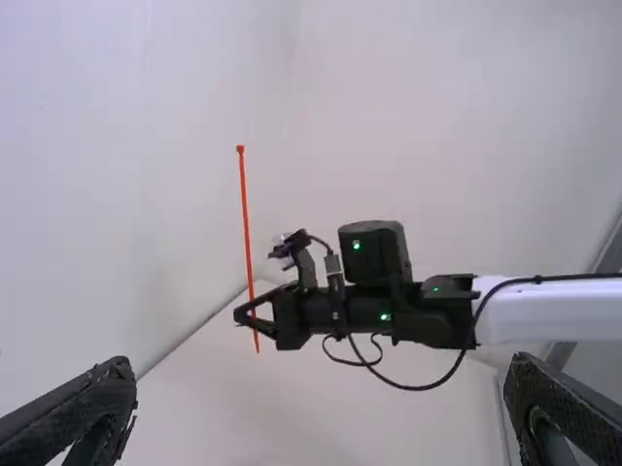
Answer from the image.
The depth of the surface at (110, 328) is 0.60 m.
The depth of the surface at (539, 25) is 0.73 m.
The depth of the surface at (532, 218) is 0.84 m.
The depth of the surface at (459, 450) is 0.70 m.
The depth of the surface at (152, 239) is 0.64 m.
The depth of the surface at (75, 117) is 0.44 m.
